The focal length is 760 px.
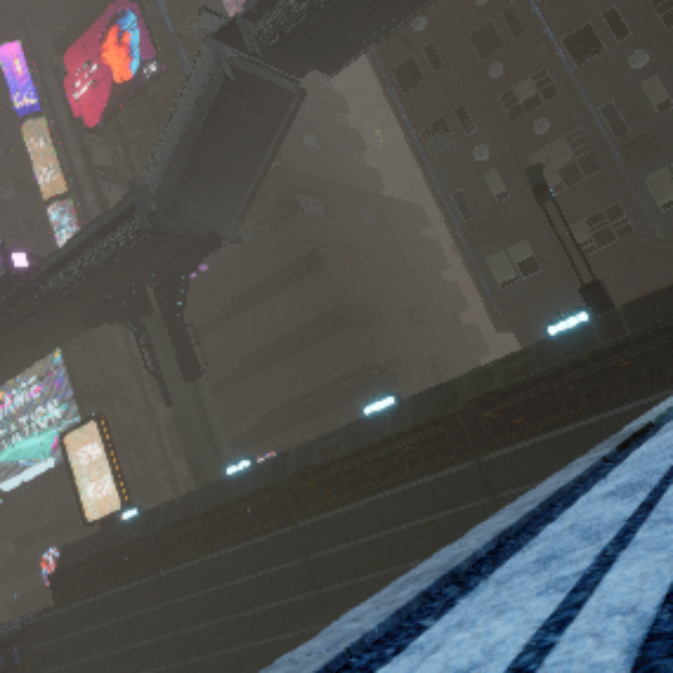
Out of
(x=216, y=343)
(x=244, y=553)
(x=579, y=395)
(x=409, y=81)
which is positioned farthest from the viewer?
(x=216, y=343)

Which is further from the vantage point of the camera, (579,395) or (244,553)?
(244,553)

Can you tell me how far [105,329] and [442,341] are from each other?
798 inches

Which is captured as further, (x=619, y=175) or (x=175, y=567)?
(x=619, y=175)

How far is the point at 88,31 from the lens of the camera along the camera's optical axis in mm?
38799

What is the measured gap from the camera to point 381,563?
21.2 metres

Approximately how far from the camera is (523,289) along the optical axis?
29090 mm

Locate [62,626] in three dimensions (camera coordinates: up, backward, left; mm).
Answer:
(-10717, -27581, 10274)

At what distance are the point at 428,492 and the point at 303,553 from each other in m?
4.61

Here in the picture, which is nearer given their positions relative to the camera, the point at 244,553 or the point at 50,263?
the point at 244,553

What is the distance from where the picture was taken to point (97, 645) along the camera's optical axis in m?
26.7

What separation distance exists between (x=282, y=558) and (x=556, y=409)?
907 centimetres

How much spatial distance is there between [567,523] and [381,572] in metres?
19.1

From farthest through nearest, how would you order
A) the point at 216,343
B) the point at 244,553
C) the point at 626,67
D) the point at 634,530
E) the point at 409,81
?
the point at 216,343 > the point at 409,81 > the point at 626,67 > the point at 244,553 > the point at 634,530

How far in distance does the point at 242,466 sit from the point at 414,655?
24484mm

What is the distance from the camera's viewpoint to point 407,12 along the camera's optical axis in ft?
83.9

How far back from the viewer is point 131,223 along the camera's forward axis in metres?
26.4

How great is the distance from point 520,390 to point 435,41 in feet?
55.3

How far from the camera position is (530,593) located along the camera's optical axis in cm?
204

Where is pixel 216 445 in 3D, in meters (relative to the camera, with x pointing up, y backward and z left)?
(-4.15, -29.19, 4.82)

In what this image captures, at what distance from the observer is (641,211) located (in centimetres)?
2710

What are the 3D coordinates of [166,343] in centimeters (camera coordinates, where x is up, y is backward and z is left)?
(-23, -2917, 681)

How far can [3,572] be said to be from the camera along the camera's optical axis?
4586 centimetres
